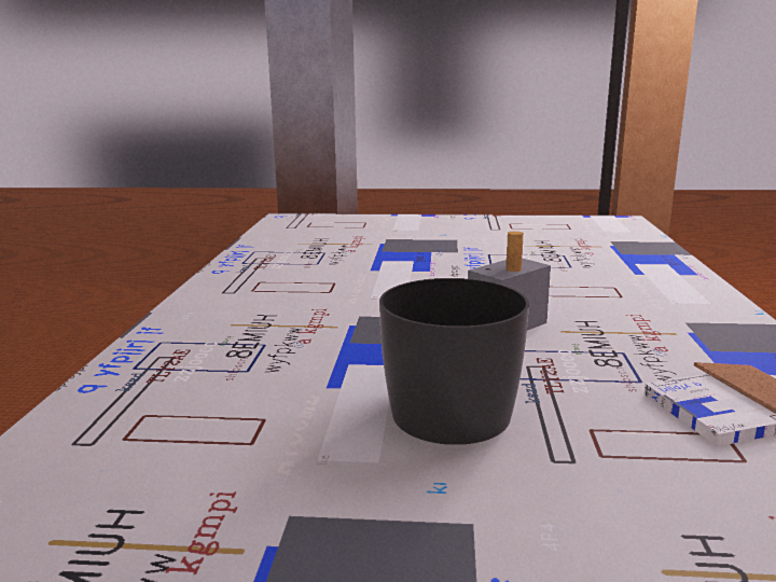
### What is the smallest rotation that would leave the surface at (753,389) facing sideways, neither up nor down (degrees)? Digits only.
81

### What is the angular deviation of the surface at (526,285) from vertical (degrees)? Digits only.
0

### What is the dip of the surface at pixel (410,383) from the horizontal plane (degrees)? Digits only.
85

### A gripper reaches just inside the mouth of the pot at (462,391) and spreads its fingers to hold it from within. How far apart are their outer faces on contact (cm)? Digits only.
12.2

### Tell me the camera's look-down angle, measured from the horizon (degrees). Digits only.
19

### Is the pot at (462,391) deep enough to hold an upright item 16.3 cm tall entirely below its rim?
no

